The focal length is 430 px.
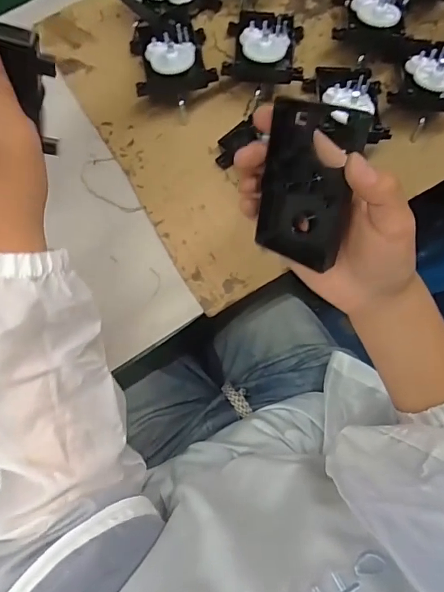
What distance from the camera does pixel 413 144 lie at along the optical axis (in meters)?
0.47

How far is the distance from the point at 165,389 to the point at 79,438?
0.744 feet

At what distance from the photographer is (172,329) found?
432 mm

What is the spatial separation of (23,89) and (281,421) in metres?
0.39

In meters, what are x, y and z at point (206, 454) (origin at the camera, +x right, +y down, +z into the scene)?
(-0.017, 0.176, 0.481)

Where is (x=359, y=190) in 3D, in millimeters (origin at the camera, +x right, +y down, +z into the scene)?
(79, -61, 247)

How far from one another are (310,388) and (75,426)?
0.31 meters

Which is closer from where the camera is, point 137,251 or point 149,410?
point 137,251

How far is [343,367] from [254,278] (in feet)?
0.55

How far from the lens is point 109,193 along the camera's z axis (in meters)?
0.46

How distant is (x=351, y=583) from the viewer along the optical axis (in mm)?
219

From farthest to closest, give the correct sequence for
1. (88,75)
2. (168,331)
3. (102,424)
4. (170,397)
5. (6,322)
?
(170,397), (88,75), (168,331), (102,424), (6,322)

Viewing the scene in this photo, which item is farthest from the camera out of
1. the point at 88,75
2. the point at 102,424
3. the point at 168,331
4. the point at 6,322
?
the point at 88,75

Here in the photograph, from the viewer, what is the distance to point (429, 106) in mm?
448

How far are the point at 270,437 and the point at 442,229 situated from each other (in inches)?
30.77

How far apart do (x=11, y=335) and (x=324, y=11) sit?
1.611ft

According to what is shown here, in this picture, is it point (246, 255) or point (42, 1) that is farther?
point (42, 1)

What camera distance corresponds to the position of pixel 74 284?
13.05 inches

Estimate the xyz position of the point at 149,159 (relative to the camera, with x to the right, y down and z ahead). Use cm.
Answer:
(-7.8, -14.6, 46.5)

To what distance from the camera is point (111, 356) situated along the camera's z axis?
420mm

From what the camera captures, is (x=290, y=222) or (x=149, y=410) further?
(x=149, y=410)

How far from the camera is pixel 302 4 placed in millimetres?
505

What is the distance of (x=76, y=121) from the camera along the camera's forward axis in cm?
47.1
